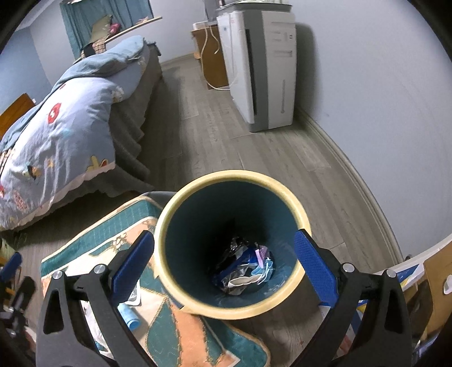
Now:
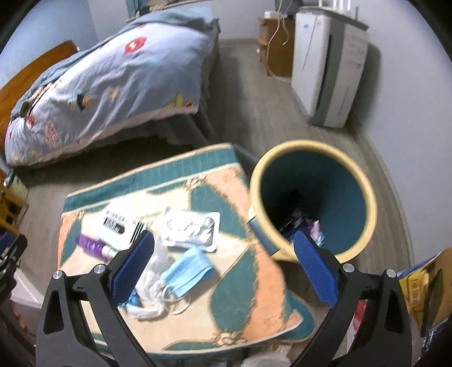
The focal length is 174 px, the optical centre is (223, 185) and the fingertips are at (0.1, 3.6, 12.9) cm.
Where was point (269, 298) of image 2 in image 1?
[192, 344]
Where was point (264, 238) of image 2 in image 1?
[169, 295]
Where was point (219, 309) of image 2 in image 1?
[155, 352]
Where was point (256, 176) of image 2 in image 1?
[157, 232]
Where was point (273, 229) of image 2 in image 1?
[175, 286]
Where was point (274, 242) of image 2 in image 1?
[176, 299]
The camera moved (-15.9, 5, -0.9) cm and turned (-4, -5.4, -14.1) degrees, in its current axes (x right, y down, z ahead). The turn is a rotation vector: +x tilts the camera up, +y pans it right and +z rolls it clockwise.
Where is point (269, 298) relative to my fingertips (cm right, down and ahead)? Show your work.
In image 1: (192, 344)
Lens distortion: too large to triangulate
Depth ≈ 21.7 cm
Right of the camera ≈ 6.9 cm
Down from the camera ≈ 17.2 cm
From the fingertips = (right, down, depth) − fingertips = (6.9, 17.2, 21.7) − (0.1, 3.6, 12.9) = (6.8, 13.6, 8.8) cm
If I closed now, would that point be between the fingertips? no
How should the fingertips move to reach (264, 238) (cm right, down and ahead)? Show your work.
In image 1: (169, 295)
Lens distortion: too large to triangulate
Depth ≈ 24.9 cm
Right of the camera ≈ 6.1 cm
Down from the camera ≈ 8.1 cm
From the fingertips = (right, down, depth) − fingertips = (6.1, 8.1, 24.9) − (0.1, 3.6, 12.9) = (6.0, 4.5, 12.0) cm
If I closed now, would that point be between the fingertips? no
